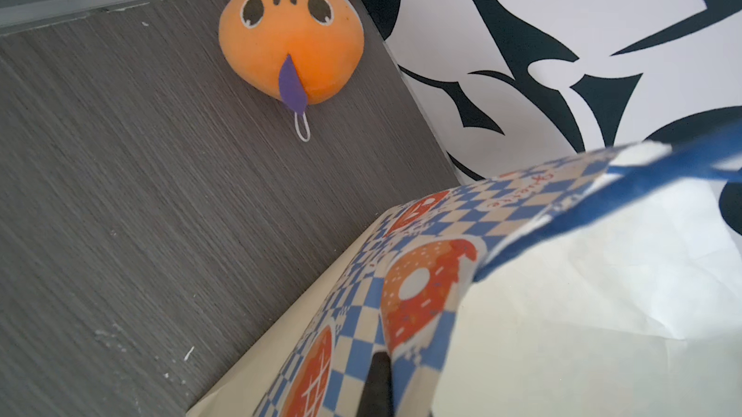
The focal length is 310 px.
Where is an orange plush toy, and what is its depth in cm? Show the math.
Location: (289, 23)
Endpoints: (219, 36), (363, 36)
Apparent size = 363 - 219 = 144 px
Physical size ≈ 12.4 cm
Depth = focal length · physical size / apparent size = 310 · 12.4 / 144 = 26.7 cm
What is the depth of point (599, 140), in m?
0.384
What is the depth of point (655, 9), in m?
0.296
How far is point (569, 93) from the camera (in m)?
0.377
